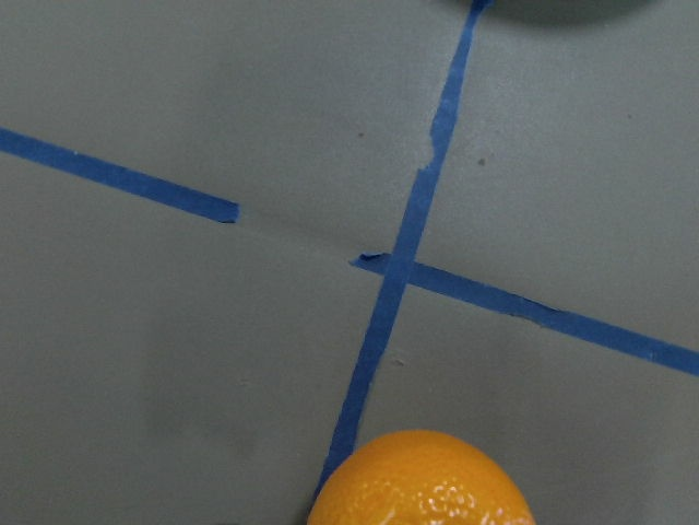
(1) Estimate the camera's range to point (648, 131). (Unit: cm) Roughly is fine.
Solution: 23 cm.
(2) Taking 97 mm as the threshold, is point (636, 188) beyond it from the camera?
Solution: Yes.
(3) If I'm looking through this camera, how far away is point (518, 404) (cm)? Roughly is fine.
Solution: 21 cm.
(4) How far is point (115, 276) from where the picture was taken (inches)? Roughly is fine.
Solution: 8 in.
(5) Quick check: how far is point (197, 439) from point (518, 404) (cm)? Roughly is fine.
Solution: 13 cm.
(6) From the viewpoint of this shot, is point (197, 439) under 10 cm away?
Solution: No.
